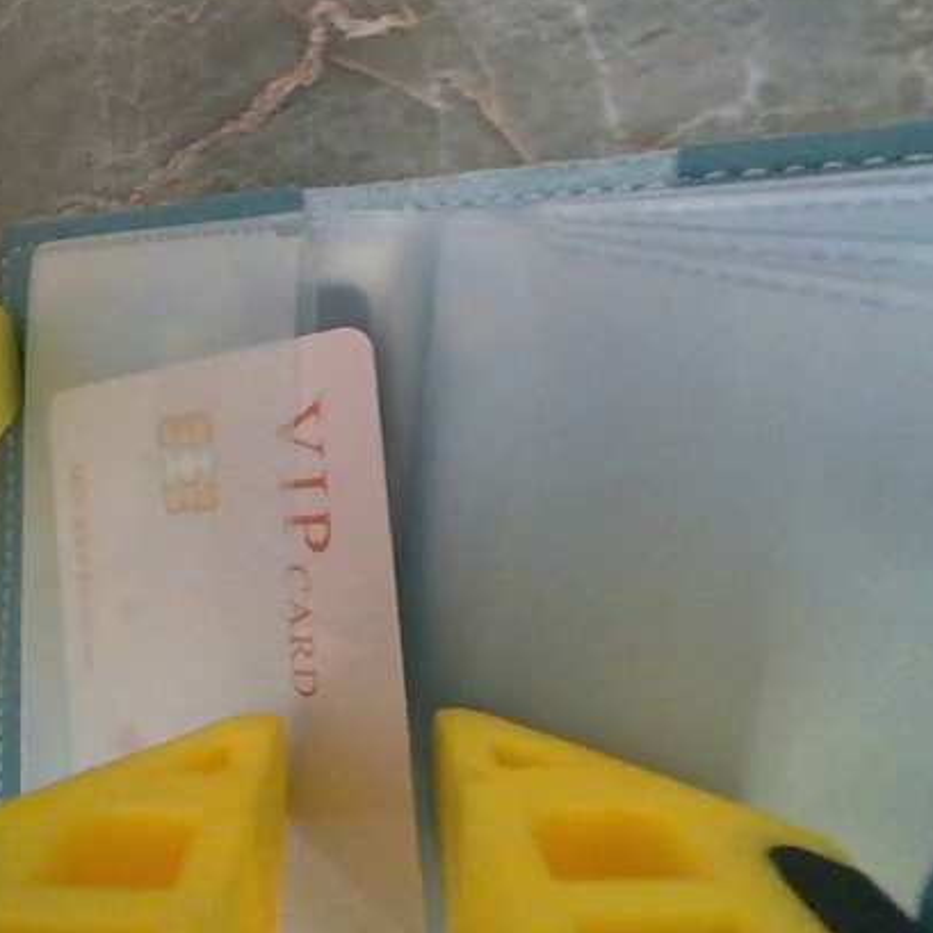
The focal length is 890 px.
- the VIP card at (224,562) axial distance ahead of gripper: 22 mm
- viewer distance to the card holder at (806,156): 78 mm
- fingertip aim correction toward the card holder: right: 39 mm, then up: 59 mm
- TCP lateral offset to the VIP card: left: 17 mm
